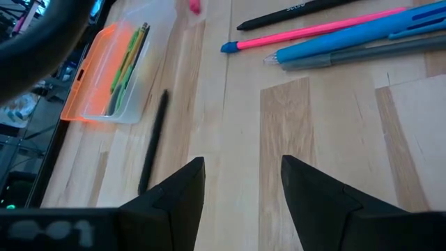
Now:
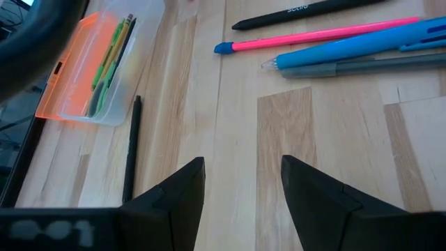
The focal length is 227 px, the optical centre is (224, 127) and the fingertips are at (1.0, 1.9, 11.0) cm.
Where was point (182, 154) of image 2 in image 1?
[191, 147]
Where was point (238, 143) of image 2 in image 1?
[243, 132]
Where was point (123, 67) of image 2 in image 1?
[138, 70]
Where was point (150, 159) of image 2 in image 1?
[163, 153]
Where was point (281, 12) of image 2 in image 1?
[281, 12]
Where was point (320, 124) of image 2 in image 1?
[317, 110]
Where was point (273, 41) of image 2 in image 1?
[274, 38]
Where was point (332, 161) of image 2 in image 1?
[328, 142]
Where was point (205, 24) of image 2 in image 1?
[212, 27]
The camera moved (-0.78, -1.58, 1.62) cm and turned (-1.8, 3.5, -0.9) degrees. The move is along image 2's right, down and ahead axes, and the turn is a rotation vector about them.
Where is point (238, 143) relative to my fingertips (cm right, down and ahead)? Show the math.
Same point in image 1: (243, 132)
Lens distortion: small
With the camera's turn undone = (243, 132) rotated by (1.8, -3.5, 0.9) degrees = (229, 125)
Disparity in y = 125 − 143 = -18 px
Pixels from centre = 125 − 127 = -2 px
Depth = (focal length × move down − pixels from centre × move ahead) ÷ disparity = (227 × (-1.58) − (-2) × 1.62) ÷ (-18) = (-358.66 − (-3.24)) ÷ (-18) = -355.42 ÷ (-18) = 19.7 cm
Right of the camera = (x − centre x) × depth ÷ focal length = (238 − 224) × 19.7 ÷ 227 = 1.2 cm
Down from the camera = (y − centre y) × depth ÷ focal length = (143 − 127) × 19.7 ÷ 227 = 1.4 cm
From the fingertips = (right, down, depth) − fingertips = (1.2, 1.4, 19.7) − (1.0, 1.9, 11.0) = (0.2, -0.5, 8.7) cm
Between the fingers? no
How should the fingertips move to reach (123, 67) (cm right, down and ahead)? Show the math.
Same point in image 1: (138, 70)
Lens distortion: small
With the camera's turn undone = (138, 70) rotated by (1.8, -3.5, 0.9) degrees = (122, 59)
Disparity in y = 59 − 67 = -8 px, too small to triangulate
Depth by eye ≈ 28.7 cm
Right of the camera ≈ -12.9 cm
Down from the camera ≈ -7.7 cm
From the fingertips = (right, down, depth) − fingertips = (-12.9, -7.7, 28.7) − (1.0, 1.9, 11.0) = (-13.9, -9.6, 17.7) cm
Between the fingers? no
